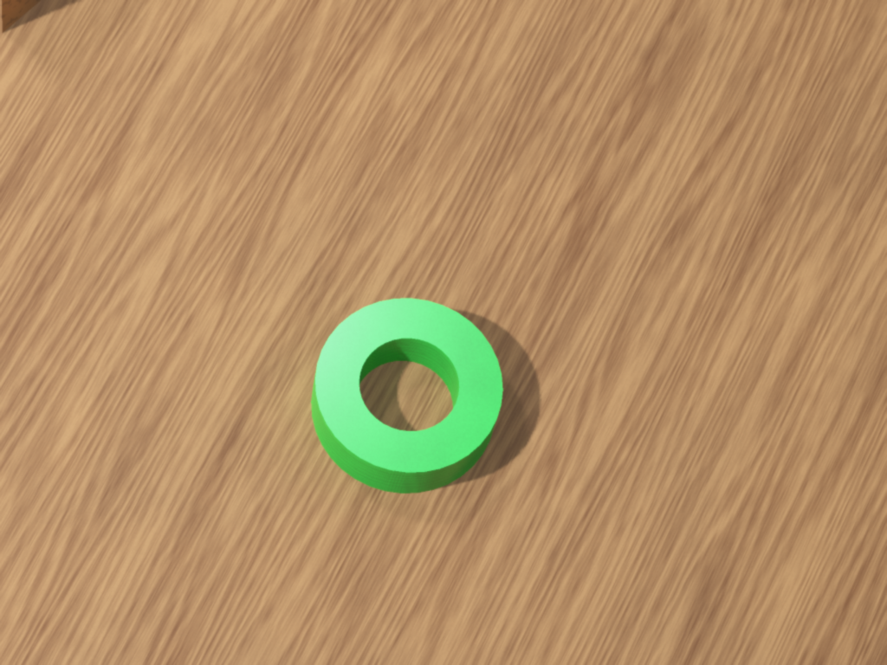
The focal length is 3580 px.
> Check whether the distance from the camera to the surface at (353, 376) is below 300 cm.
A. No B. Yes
B
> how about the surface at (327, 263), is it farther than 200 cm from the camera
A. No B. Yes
A
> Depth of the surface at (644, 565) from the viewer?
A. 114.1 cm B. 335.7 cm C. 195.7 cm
A
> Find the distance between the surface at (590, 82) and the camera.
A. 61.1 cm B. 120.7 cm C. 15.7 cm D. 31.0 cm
B
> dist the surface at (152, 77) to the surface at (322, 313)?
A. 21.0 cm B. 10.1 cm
B
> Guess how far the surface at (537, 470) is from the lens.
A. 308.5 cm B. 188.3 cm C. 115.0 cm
C
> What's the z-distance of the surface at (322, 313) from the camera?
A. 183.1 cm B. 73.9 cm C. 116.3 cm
C
